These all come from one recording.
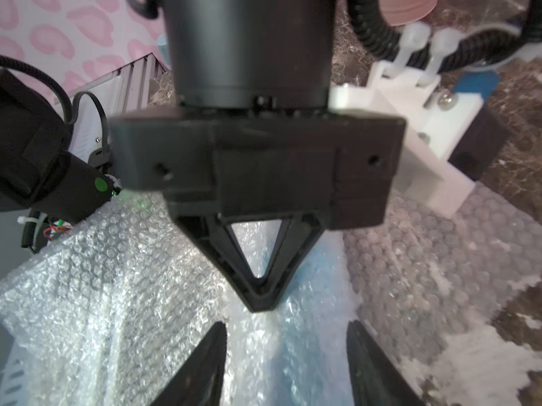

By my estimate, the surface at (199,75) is 64 mm from the camera.
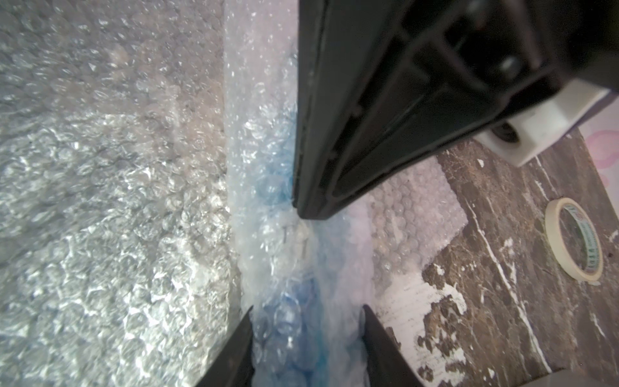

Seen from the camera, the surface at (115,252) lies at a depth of 116 mm.
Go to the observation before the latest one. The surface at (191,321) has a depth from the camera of 204 mm.
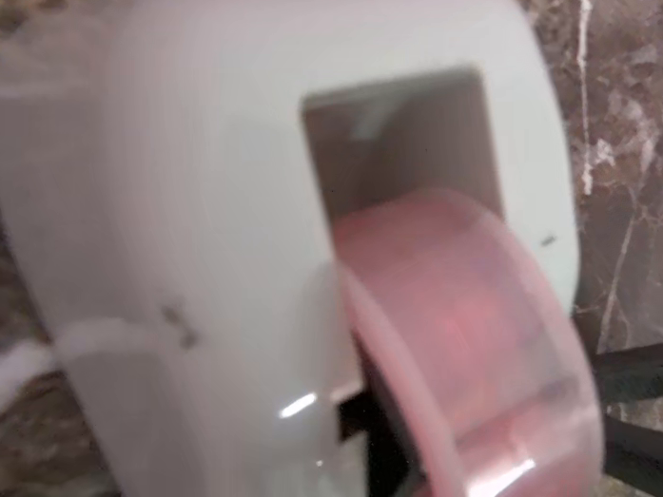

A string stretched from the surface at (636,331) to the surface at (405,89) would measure 132 mm.
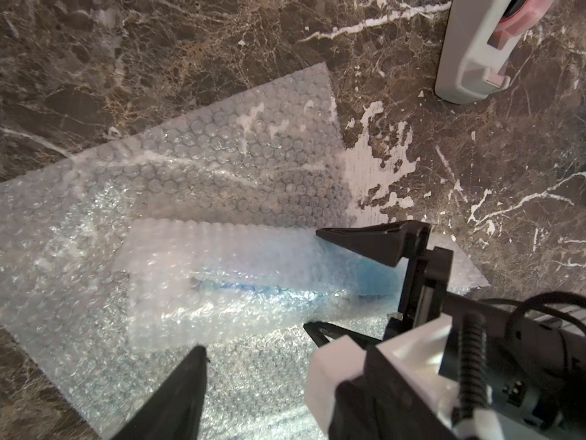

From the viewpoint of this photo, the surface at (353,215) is 266 mm away.
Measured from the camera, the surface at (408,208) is 292 mm away.
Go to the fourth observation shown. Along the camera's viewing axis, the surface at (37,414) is 199 mm out.
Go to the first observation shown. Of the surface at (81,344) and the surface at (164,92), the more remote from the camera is the surface at (164,92).
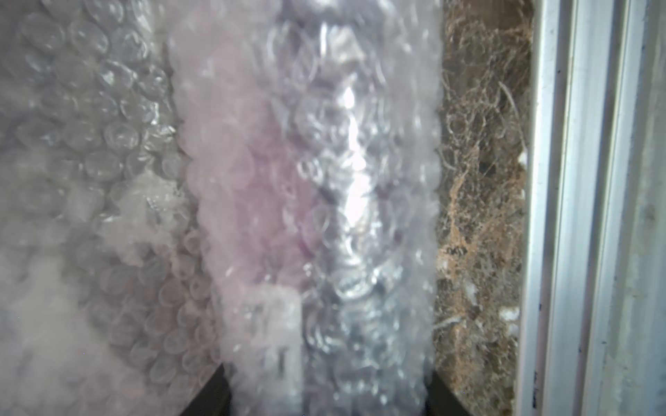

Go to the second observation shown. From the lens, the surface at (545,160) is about 298 mm away.
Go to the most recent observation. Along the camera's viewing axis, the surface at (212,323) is 100 mm out.
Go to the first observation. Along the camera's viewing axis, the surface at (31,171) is 215 mm out.
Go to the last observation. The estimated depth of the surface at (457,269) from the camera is 116 mm.
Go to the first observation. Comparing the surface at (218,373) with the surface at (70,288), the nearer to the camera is the surface at (218,373).
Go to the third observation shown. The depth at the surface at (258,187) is 60 mm.
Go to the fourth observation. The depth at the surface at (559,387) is 131 mm.
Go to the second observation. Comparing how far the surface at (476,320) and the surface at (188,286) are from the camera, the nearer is the surface at (188,286).
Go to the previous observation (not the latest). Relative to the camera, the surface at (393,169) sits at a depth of 271 mm.
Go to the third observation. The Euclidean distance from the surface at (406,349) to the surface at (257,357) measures 13 mm.
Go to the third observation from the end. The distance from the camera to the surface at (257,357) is 60 mm.
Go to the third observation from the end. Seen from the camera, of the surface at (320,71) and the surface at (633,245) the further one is the surface at (633,245).
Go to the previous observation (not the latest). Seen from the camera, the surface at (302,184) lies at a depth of 236 mm.
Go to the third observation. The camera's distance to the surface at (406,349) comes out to 62 mm.
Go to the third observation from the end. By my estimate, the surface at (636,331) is 168 mm from the camera.
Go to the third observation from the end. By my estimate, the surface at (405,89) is 68 mm from the camera.
